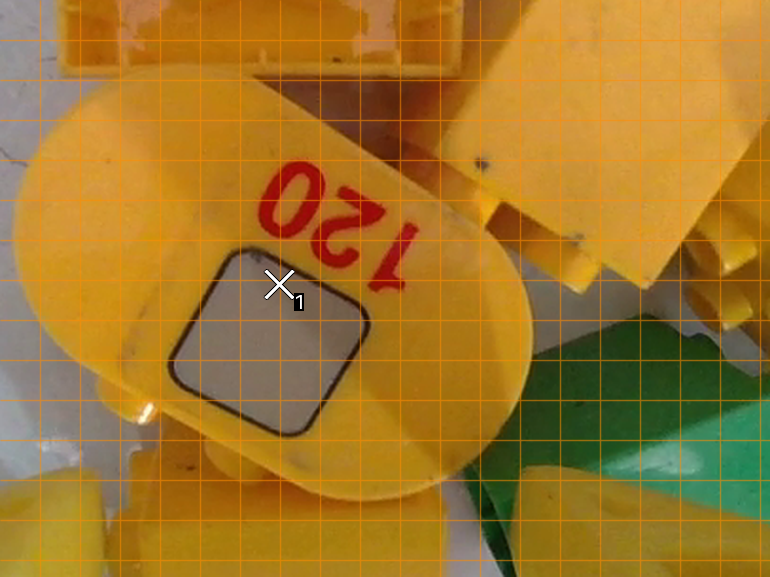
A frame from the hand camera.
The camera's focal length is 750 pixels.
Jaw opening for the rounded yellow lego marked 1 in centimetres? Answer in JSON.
{"estimate_cm": 3.7}
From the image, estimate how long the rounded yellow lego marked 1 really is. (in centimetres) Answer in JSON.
{"estimate_cm": 6.2}
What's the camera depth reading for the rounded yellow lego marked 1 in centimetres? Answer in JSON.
{"estimate_cm": 8.4}
